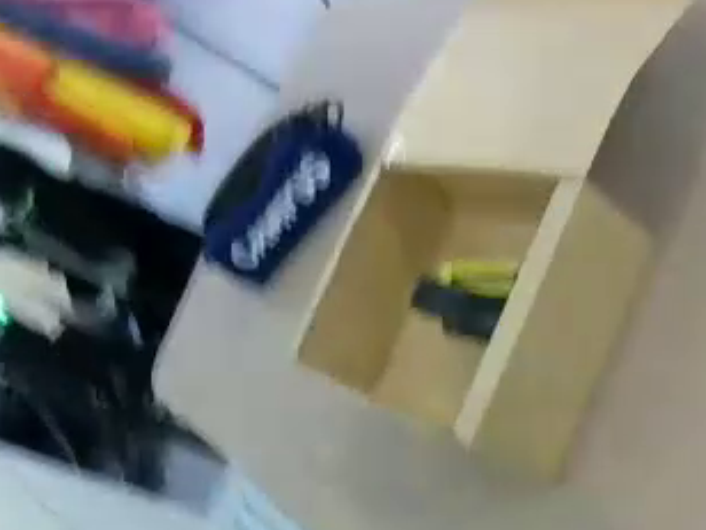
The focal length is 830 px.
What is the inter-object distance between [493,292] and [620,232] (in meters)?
0.132

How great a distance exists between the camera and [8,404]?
3569mm

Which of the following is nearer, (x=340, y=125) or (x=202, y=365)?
(x=340, y=125)

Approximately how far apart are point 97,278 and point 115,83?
50.7 centimetres

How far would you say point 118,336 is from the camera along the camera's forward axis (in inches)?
111.10

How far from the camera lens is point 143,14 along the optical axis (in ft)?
6.851

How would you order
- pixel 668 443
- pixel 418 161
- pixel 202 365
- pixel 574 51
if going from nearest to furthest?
pixel 668 443
pixel 574 51
pixel 418 161
pixel 202 365

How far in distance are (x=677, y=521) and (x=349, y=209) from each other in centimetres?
52.8

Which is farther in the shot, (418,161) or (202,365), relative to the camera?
(202,365)

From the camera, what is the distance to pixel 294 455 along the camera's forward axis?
0.773 meters

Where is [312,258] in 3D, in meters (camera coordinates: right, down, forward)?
(-0.043, -0.008, 0.901)

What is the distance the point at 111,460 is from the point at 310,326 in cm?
304.8

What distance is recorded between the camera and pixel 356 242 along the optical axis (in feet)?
2.298

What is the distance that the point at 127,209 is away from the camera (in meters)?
2.106

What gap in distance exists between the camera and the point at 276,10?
410.9cm

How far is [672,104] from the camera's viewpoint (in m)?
0.589

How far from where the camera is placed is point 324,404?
77.4cm

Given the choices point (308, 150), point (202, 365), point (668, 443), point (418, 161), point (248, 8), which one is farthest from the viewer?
point (248, 8)

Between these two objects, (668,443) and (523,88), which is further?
(523,88)

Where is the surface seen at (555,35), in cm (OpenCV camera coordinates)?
(15.5, -18.0, 61.6)

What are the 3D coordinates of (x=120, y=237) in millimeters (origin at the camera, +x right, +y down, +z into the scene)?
(-597, -80, 2089)

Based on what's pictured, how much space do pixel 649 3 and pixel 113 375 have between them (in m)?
2.555

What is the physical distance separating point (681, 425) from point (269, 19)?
393.4cm
